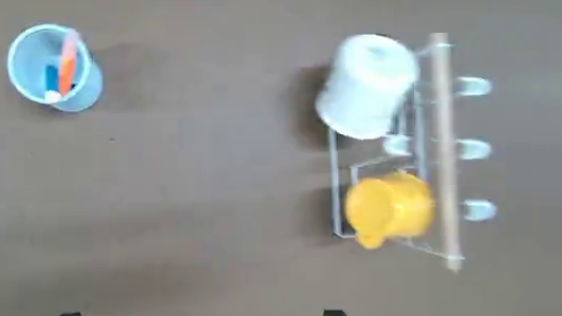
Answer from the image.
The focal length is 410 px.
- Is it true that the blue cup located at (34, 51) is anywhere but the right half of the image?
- yes
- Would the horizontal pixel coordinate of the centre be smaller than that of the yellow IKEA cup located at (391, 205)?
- yes
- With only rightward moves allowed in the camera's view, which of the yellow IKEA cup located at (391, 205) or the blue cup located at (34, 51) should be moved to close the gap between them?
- the blue cup
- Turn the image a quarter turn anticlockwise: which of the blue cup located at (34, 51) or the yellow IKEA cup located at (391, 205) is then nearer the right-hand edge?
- the yellow IKEA cup
